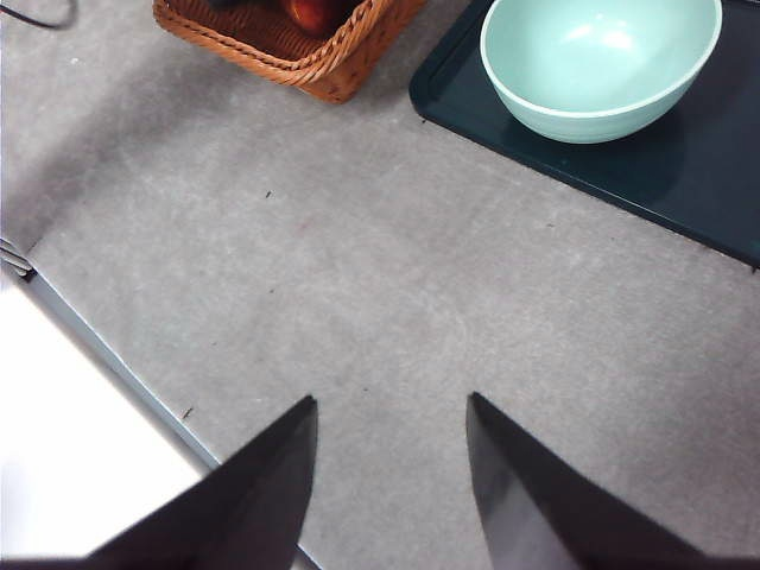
The TCP must translate sideways to align with the teal bowl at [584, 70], by 0.124 m right.
The off-center distance of the black tray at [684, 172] from the gripper centerline is 0.164 m right.
Along the tool axis, the teal bowl sits beyond the tool tip by 0.264 m.
In my own camera frame, to point at the black tray I have to go up.
In the tool frame, the up-or-down offset from the tool line to the teal bowl is 0.075 m up.
